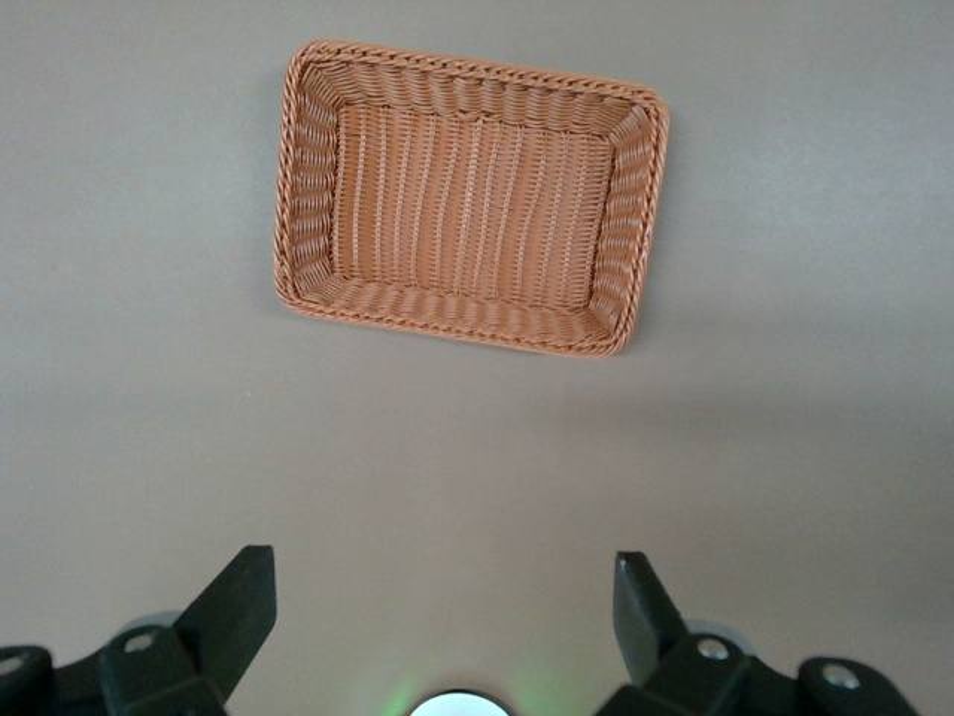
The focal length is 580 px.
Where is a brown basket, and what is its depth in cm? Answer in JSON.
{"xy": [468, 200], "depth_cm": 58.0}
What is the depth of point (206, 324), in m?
0.623
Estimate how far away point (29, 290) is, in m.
0.623
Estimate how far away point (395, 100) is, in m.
0.556
